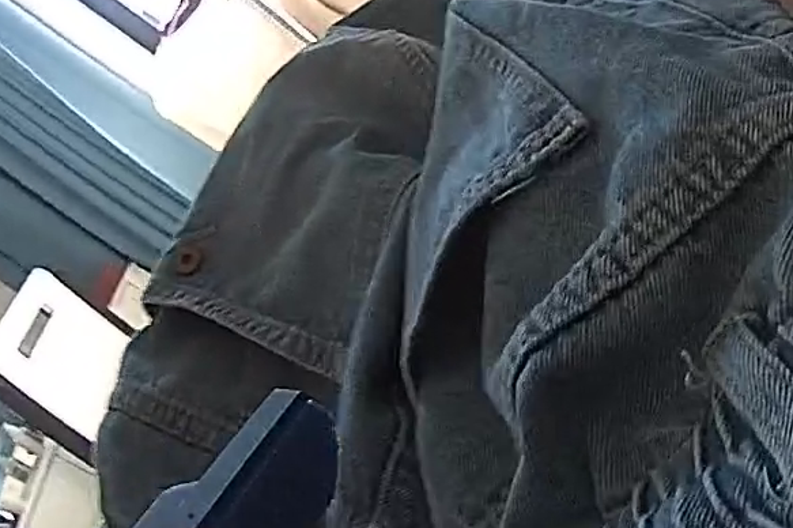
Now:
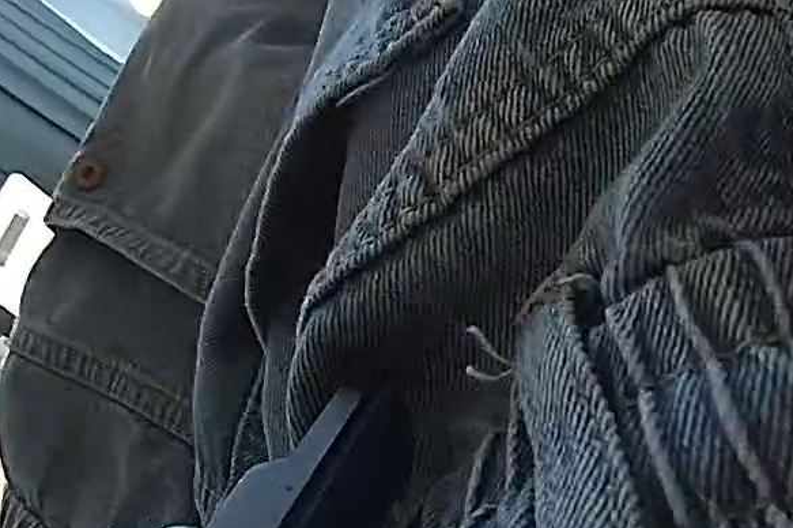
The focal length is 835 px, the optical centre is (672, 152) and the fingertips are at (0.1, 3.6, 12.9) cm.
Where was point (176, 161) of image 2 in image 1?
[279, 249]
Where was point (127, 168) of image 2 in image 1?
[226, 255]
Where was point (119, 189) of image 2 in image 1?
[218, 274]
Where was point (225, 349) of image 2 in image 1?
[372, 401]
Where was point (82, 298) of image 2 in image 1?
[187, 367]
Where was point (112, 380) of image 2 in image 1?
[219, 438]
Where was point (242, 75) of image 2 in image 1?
[344, 176]
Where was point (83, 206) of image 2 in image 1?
[183, 288]
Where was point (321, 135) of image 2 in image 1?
[472, 226]
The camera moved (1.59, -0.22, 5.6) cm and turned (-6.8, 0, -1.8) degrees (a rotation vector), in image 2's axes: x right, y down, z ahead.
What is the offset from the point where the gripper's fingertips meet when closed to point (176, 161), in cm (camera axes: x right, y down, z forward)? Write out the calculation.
In image 1: (279, 249)
Lens distortion: too large to triangulate
Depth by eye ~ 22.2 cm
Right of the camera ~ -15.1 cm
Down from the camera ~ 0.3 cm
Offset = (right, down, depth) - fingertips = (-15.1, 0.3, 22.2) - (0.1, 3.6, 12.9) = (-15.2, -3.3, 9.3) cm
Would closing now pinch that exact spot? no
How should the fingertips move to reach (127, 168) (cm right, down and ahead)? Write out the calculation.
In image 1: (226, 255)
Lens distortion: too large to triangulate
Depth by eye ~ 22.0 cm
Right of the camera ~ -17.0 cm
Down from the camera ~ 0.5 cm
Offset = (right, down, depth) - fingertips = (-17.0, 0.5, 22.0) - (0.1, 3.6, 12.9) = (-17.1, -3.1, 9.1) cm
Would closing now pinch that exact spot? no
